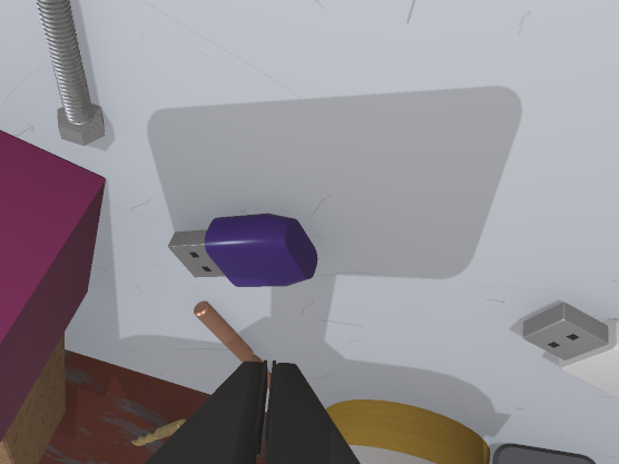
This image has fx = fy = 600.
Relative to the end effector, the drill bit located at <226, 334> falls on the left.
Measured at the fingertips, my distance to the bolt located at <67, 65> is 6.6 centimetres.
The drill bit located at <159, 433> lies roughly 17.8 centimetres from the fingertips.
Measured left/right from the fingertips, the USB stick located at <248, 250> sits 0.5 centimetres to the left.
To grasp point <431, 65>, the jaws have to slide right.
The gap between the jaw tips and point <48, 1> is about 7.5 centimetres.
